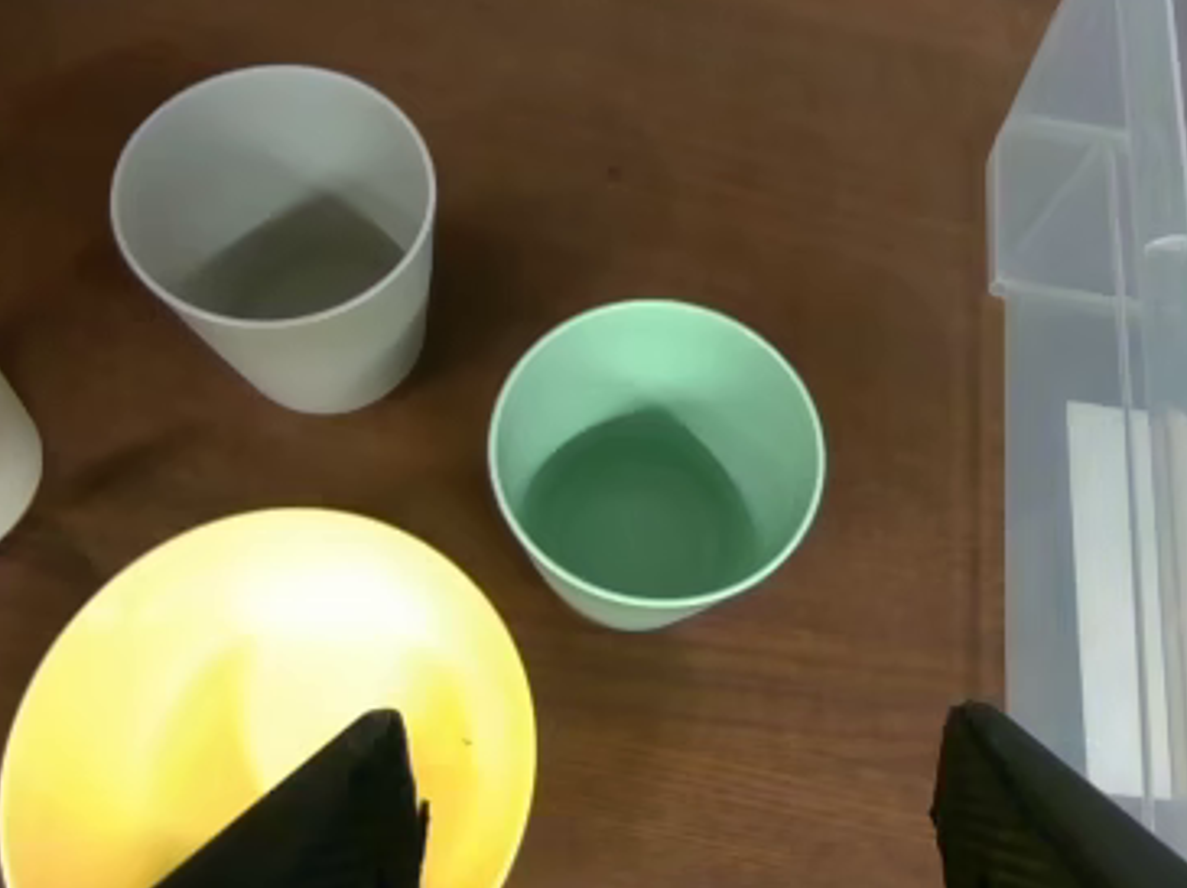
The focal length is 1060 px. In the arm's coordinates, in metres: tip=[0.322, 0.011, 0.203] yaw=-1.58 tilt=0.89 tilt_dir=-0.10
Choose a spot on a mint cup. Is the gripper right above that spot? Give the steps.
Mint cup: at (655, 421)
Where the gripper would land: (592, 837)
Gap right in the picture ≈ 0.012 m
Gap up in the picture ≈ 0.114 m
Picture right, in the arm's axes = (cos(yaw), sin(yaw)) = (cos(-1.58), sin(-1.58)) = (-0.009, -1.000)
Picture up, in the arm's axes = (-sin(yaw), cos(yaw)) = (1.000, -0.009)
Move = gap right · picture right + gap up · picture up = 0.012 · (-0.009, -1.000) + 0.114 · (1.000, -0.009) = (0.114, -0.013) m
Goal = tip + move = (0.322, 0.011) + (0.114, -0.013) = (0.436, -0.002) m
Length of the move = √(0.114² + (-0.013)²) = 0.115 m
Lined up (within 0.02 m)? 0.115 ≥ 0.02, so no
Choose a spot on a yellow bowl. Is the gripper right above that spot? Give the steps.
Yellow bowl: at (291, 619)
Where the gripper would land: (592, 837)
Gap right in the picture ≈ -0.086 m
Gap up in the picture ≈ 0.053 m
Picture right, in the arm's axes = (cos(yaw), sin(yaw)) = (cos(-1.58), sin(-1.58)) = (-0.009, -1.000)
Picture up, in the arm's axes = (-sin(yaw), cos(yaw)) = (1.000, -0.009)
Move = gap right · picture right + gap up · picture up = -0.086 · (-0.009, -1.000) + 0.053 · (1.000, -0.009) = (0.054, 0.086) m
Goal = tip + move = (0.322, 0.011) + (0.054, 0.086) = (0.376, 0.097) m
Length of the move = √(0.054² + 0.086²) = 0.102 m
Lined up (within 0.02 m)? 0.102 ≥ 0.02, so no
